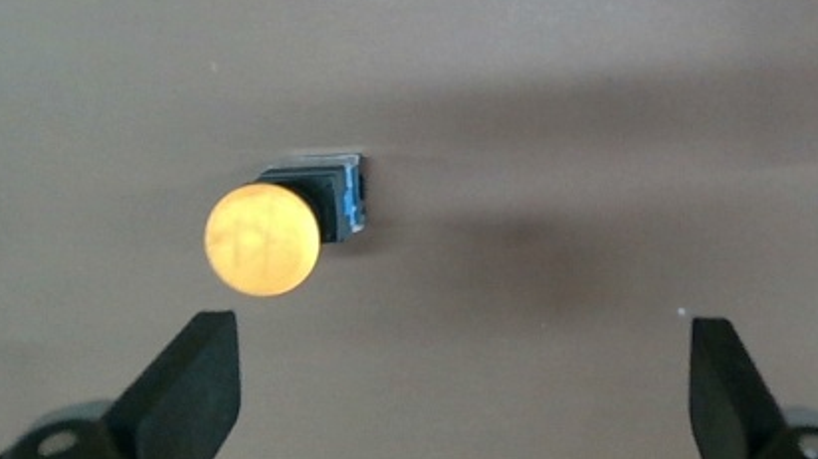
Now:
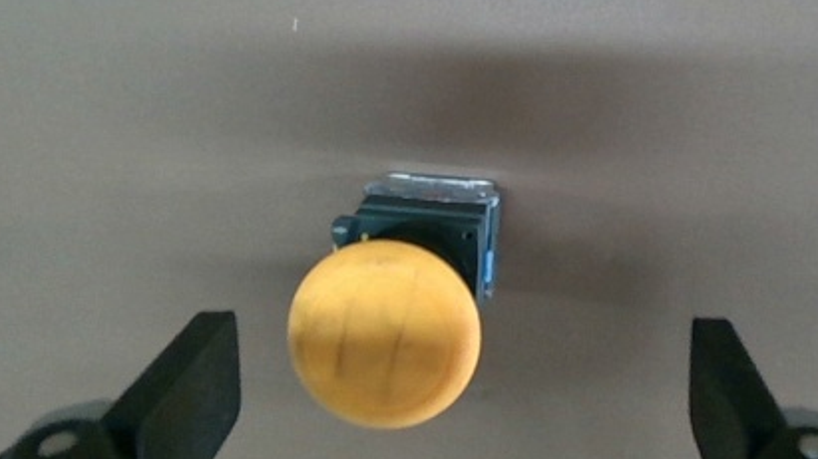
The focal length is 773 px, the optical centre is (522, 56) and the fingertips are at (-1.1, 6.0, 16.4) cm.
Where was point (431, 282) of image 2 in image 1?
[283, 204]
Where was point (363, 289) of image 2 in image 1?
[244, 211]
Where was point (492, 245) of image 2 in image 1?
[350, 191]
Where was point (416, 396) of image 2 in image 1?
[283, 272]
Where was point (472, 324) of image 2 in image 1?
[311, 226]
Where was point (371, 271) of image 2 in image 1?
[246, 201]
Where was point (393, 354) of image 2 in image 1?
[266, 248]
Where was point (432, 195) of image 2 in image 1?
[313, 164]
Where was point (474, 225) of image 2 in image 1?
[332, 177]
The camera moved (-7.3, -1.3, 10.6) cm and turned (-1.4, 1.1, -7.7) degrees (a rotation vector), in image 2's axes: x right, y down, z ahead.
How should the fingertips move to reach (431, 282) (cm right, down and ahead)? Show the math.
Match in image 1: (283, 204)
Lens distortion: small
Without the rotation = (283, 204) rotated by (1.4, -1.1, 7.7) degrees = (251, 151)
Parallax in x = 251 - 431 = -180 px
Pixels from centre = 251 - 522 = -271 px
Depth = (focal length * move right - pixels from centre * move ahead) / parallax = (773 * (-7.3) - (-271) * 10.6) / (-180) = (-5642.9 - (-2872.6)) / (-180) = -2770.3 / (-180) = 15.4 cm
Right of the camera = (x - centre x) * depth / focal length = (431 - 522) * 15.4 / 773 = -1.8 cm
Down from the camera = (y - centre y) * depth / focal length = (282 - 56) * 15.4 / 773 = 4.5 cm
Offset = (right, down, depth) - fingertips = (-1.8, 4.5, 15.4) - (-1.1, 6.0, 16.4) = (-0.7, -1.5, -1.0) cm
Between the fingers? maybe
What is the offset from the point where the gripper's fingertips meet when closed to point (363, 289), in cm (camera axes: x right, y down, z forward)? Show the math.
Match in image 1: (244, 211)
Lens distortion: small
Without the rotation = (244, 211) rotated by (1.4, -1.1, 7.7) degrees = (211, 153)
Parallax in x = 211 - 363 = -152 px
Pixels from centre = 211 - 522 = -311 px
Depth = (focal length * move right - pixels from centre * move ahead) / parallax = (773 * (-7.3) - (-311) * 10.6) / (-152) = (-5642.9 - (-3296.6)) / (-152) = -2346.3 / (-152) = 15.4 cm
Right of the camera = (x - centre x) * depth / focal length = (363 - 522) * 15.4 / 773 = -3.2 cm
Down from the camera = (y - centre y) * depth / focal length = (289 - 56) * 15.4 / 773 = 4.6 cm
Offset = (right, down, depth) - fingertips = (-3.2, 4.6, 15.4) - (-1.1, 6.0, 16.4) = (-2.1, -1.4, -1.0) cm
Between the fingers? maybe
